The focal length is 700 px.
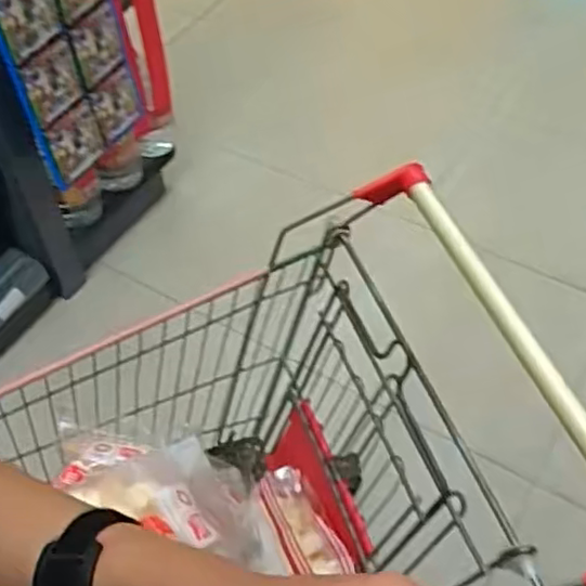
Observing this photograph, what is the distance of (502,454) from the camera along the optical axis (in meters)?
1.69

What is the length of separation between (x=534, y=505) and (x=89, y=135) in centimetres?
132.1

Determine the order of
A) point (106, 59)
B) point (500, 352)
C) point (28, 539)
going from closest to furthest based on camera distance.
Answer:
point (28, 539)
point (106, 59)
point (500, 352)

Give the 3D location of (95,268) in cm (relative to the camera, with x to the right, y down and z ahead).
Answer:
(-58.7, -7.1, 206.1)

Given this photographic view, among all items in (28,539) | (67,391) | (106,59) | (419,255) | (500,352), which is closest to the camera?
(28,539)

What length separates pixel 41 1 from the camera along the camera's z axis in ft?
4.51

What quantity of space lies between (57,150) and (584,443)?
49.44 inches

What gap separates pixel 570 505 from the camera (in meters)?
1.59

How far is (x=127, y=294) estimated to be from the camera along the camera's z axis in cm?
208.6

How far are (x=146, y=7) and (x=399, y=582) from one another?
1.75 meters

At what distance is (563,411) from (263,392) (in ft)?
1.69

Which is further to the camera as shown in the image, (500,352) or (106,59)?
(500,352)

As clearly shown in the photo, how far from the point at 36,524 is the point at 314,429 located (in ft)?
1.92

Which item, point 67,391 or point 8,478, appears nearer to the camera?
point 8,478

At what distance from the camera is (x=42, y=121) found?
145.4cm

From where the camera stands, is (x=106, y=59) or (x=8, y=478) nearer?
(x=8, y=478)

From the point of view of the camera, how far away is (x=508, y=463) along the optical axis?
66.02 inches

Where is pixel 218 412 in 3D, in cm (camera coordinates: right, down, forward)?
(-11.8, 18.7, 108.3)

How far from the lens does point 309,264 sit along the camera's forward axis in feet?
3.01

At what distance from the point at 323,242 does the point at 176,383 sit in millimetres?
303

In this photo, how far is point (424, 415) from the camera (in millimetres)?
721

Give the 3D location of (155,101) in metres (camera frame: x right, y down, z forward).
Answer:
(-0.375, -0.514, 1.918)

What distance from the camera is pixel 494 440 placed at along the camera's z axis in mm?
1715
